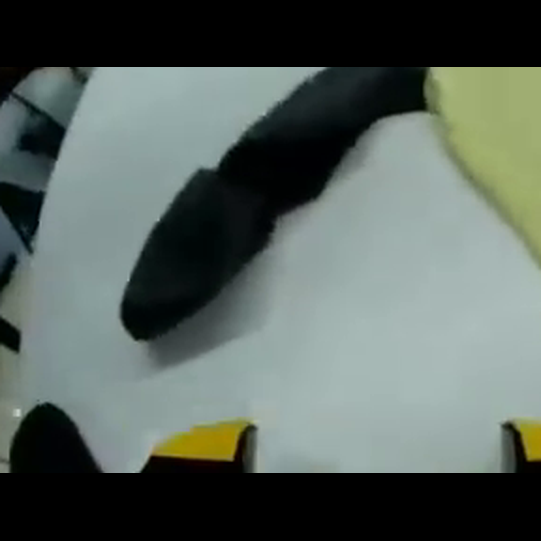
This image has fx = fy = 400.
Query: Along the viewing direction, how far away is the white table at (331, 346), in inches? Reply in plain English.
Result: Relative to the camera, the white table at (331, 346) sits at a depth of 6.6 in.
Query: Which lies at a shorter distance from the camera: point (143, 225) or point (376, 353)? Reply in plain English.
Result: In this photo, of point (143, 225) and point (376, 353), the one closer to the camera is point (376, 353).
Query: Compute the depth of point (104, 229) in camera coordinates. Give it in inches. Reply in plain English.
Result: The distance from the camera to point (104, 229) comes out to 10.8 in.
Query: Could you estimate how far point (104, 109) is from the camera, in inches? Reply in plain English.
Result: Measured from the camera, point (104, 109) is 15.4 in away.
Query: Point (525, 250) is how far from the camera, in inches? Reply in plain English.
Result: Point (525, 250) lies at roughly 5.9 in from the camera.
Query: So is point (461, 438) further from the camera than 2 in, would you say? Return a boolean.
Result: true
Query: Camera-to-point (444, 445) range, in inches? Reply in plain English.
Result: In camera coordinates, point (444, 445) has a depth of 5.1 in.
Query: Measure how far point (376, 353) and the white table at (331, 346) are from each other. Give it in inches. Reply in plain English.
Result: Taking depth into account, point (376, 353) and the white table at (331, 346) are 0.8 in apart.
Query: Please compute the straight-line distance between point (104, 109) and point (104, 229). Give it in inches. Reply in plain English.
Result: Point (104, 109) and point (104, 229) sit about 7.7 in from each other.
